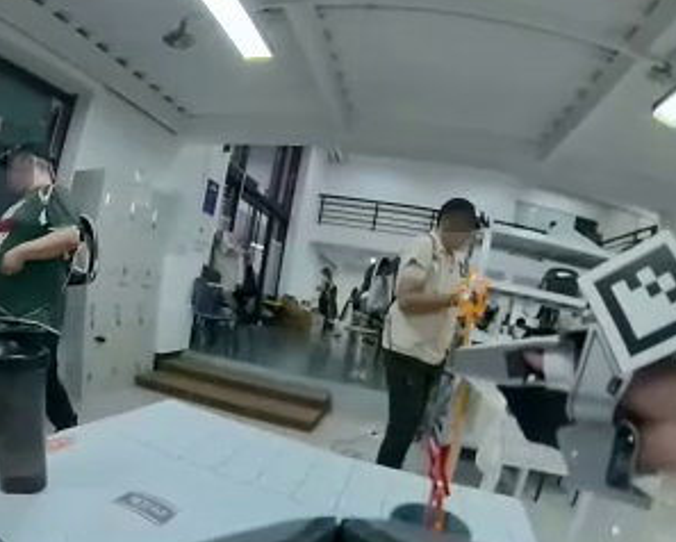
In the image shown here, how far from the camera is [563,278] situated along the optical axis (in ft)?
8.65

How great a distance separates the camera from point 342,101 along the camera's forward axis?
3033 millimetres

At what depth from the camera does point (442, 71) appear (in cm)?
248.6

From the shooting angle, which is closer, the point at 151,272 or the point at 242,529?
the point at 242,529

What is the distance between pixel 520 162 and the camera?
3.15 metres

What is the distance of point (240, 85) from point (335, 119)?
3.031ft

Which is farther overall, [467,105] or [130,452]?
[467,105]

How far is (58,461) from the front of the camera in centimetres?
37.1

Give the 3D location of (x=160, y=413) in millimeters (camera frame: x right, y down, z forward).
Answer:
(-386, 295, 641)

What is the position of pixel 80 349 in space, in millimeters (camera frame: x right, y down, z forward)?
(-2004, 529, 2231)

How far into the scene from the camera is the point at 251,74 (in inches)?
111.82

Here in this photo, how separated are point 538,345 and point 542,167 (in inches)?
141.84

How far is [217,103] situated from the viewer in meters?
3.36

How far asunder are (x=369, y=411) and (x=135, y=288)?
2466 millimetres

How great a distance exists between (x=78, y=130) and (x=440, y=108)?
308.8 cm

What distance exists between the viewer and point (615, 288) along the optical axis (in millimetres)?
169

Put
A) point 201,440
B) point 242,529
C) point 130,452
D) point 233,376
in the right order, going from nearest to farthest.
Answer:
point 242,529, point 130,452, point 201,440, point 233,376

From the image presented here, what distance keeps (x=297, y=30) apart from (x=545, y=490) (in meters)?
3.57

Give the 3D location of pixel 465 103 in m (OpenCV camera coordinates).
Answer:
(1.072, -1.459, 2.820)

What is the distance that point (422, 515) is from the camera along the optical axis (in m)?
0.26

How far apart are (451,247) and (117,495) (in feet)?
5.71

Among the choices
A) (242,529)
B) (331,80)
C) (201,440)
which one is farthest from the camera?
(331,80)

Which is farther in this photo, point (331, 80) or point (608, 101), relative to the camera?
point (331, 80)
